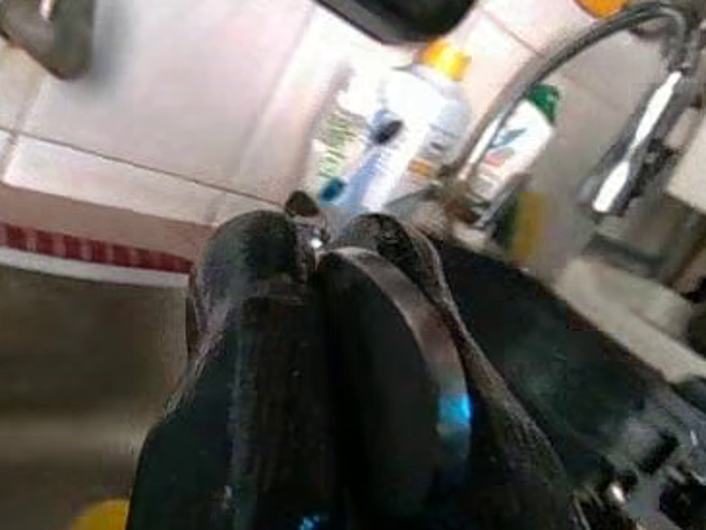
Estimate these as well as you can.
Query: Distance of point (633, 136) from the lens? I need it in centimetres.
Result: The depth is 64.5 centimetres.
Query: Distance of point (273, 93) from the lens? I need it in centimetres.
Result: The depth is 61.2 centimetres.
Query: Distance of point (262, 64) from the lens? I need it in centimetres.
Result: The depth is 59.0 centimetres.
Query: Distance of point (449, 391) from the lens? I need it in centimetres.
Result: The depth is 6.6 centimetres.
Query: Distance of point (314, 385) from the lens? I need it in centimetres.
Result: The depth is 6.6 centimetres.
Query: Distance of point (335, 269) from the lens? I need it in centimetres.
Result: The depth is 8.5 centimetres.
